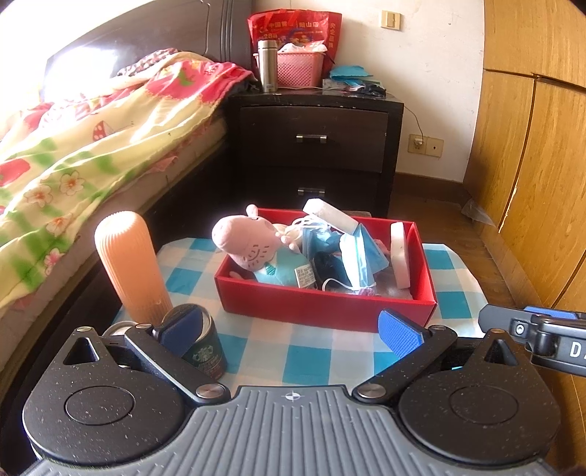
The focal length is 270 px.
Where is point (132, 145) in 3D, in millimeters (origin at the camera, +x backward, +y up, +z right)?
(-453, 205, -318)

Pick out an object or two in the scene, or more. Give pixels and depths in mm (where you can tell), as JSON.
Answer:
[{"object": "checked table", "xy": [315, 348], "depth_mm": 337}, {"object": "dark green can", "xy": [203, 346]}]

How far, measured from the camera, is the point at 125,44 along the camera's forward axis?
34.33 inches

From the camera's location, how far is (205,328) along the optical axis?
251 mm

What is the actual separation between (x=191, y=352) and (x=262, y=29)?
110.3cm

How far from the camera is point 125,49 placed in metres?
0.884

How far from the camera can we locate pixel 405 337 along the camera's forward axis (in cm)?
10.4

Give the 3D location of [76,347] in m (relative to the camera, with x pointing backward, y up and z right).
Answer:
(-0.069, -0.035, -0.075)

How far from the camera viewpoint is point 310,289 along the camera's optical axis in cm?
32.5

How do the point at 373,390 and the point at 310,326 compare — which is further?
the point at 310,326

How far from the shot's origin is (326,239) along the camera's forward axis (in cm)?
38.4

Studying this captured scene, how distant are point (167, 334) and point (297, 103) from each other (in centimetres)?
79.5

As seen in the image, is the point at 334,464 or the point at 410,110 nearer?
the point at 334,464

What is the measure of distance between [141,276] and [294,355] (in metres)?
0.205

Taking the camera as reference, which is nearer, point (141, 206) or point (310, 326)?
point (310, 326)

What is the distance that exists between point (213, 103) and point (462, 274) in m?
0.744

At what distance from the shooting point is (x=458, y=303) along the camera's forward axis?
0.374 m

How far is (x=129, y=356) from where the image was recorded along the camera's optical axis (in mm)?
79
